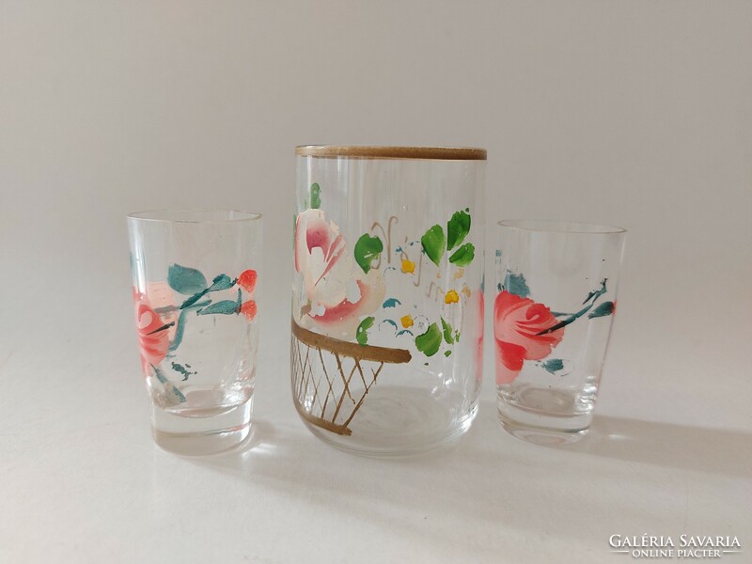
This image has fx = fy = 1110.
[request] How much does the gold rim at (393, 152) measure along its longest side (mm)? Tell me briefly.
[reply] The maximum extent of the gold rim at (393, 152) is roughly 61 mm.
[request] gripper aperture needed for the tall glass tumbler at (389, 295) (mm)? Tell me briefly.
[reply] To grasp the tall glass tumbler at (389, 295), the gripper must open about 63 mm.
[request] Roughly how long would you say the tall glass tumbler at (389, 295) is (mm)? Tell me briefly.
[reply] Judging from the image, the tall glass tumbler at (389, 295) is about 101 mm long.
